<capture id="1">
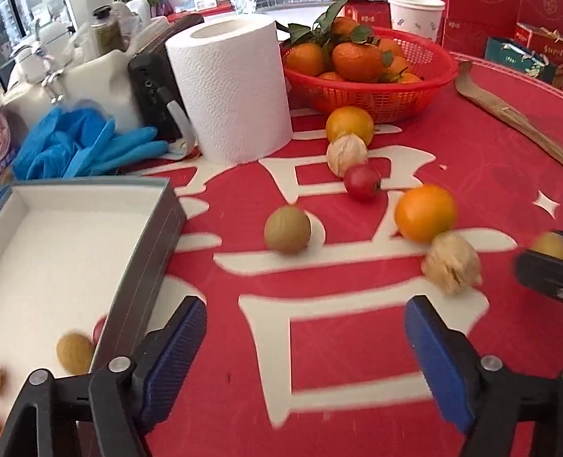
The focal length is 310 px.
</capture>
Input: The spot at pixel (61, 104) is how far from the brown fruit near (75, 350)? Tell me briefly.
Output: roughly 0.218m
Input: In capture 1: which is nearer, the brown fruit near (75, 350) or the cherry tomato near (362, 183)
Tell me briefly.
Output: That would be the brown fruit.
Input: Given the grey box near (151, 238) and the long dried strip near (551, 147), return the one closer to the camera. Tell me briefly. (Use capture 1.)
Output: It's the grey box.
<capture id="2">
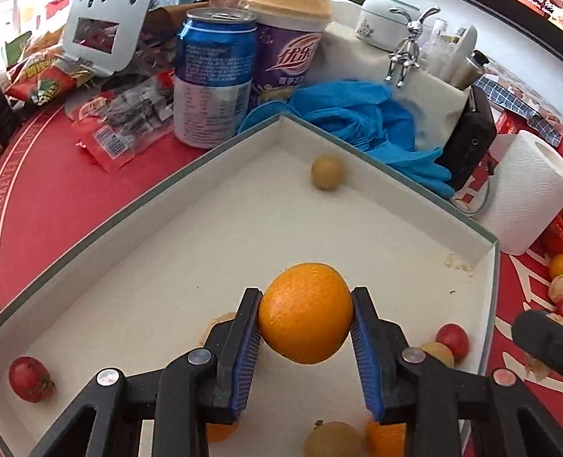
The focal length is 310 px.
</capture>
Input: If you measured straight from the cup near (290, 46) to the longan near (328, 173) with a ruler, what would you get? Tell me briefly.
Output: 0.110m or so.
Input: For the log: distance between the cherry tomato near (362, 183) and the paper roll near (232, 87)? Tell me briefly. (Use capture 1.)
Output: About 0.104m, straight-line.
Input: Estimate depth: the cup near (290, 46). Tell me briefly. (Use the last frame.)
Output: About 0.221m from the camera.
